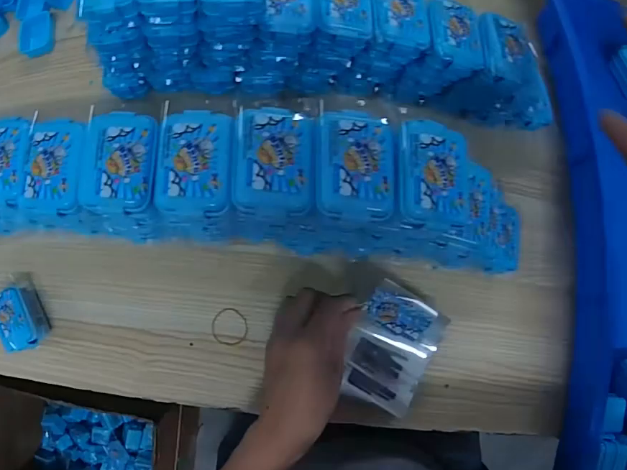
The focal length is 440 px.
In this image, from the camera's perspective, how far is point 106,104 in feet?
1.39

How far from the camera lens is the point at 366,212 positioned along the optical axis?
230 millimetres

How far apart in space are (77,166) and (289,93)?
0.23 meters

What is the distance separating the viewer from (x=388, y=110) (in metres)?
0.43

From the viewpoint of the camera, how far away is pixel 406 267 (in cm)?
40.5

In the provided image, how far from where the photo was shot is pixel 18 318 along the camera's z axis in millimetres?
337

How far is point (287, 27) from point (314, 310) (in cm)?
20.7

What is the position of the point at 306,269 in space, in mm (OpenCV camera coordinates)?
(-6, 31, 398)

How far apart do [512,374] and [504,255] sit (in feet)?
0.42

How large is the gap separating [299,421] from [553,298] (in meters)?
0.31

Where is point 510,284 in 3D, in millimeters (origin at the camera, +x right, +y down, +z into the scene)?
(202, 39, 418)

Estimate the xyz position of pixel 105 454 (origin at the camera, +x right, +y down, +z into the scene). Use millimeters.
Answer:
(-490, 526, 885)

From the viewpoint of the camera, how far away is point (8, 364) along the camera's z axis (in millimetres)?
379

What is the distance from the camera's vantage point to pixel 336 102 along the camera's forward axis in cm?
41.8

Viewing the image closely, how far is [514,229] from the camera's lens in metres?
0.37

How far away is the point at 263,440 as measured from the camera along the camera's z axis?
0.29m

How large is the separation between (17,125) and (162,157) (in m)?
0.10
